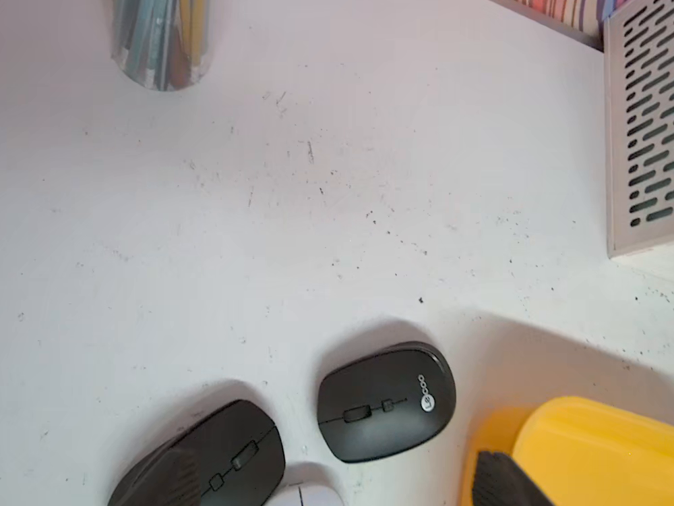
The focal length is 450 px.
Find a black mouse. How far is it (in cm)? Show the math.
Pixel: (386, 402)
Edges: (320, 429), (452, 377)
Size in pixels = √((452 − 320)² + (429 − 377)²) = 142 px
Physical size ≈ 9.1 cm
Depth = focal length × physical size ÷ size in pixels = 450 × 9.1 ÷ 142 = 28.8 cm
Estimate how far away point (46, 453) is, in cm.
24.6
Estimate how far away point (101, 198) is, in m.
0.29
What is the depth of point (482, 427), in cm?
32.4
